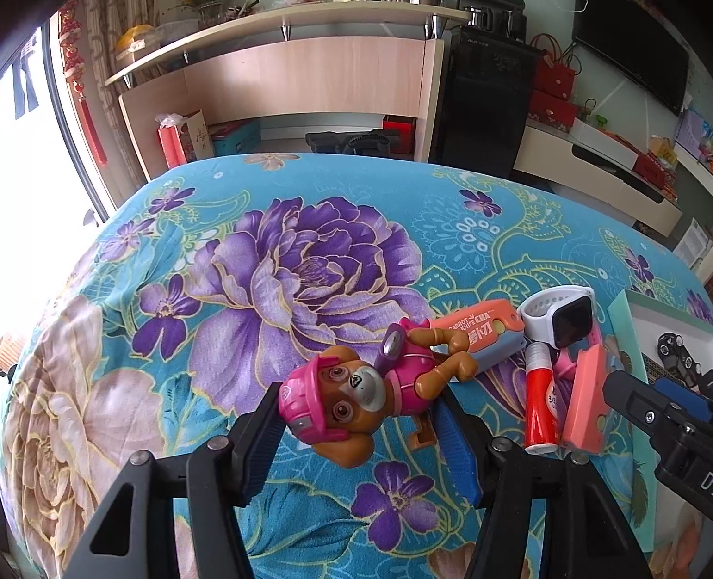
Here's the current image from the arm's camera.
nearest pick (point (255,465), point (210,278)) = point (255,465)
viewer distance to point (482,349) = 15.3 cm
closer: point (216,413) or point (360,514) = point (360,514)
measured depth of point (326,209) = 26.2 cm
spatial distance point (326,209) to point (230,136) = 127.6 cm
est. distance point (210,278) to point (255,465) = 17.4 cm
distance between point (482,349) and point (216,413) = 16.1 cm
